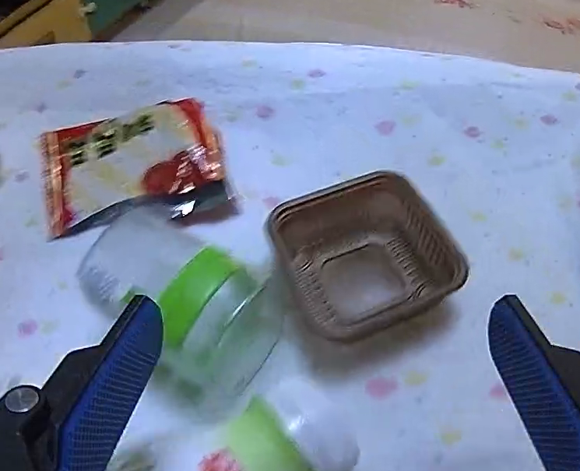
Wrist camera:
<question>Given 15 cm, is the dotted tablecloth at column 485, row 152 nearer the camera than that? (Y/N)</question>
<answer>N</answer>
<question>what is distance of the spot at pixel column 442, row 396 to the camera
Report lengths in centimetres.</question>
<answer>17.9</answer>
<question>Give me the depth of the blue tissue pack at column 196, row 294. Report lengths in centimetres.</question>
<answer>can't see any blue tissue pack</answer>
